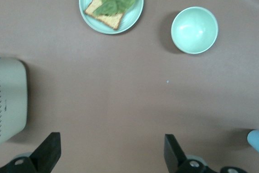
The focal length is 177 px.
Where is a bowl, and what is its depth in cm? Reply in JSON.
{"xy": [194, 29], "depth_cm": 55.1}
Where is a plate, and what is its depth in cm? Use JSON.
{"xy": [132, 12], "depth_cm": 55.7}
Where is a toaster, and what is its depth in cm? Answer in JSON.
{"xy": [0, 97], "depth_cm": 46.1}
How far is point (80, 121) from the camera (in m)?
0.60
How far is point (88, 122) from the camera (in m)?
0.60
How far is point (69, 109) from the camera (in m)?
0.60
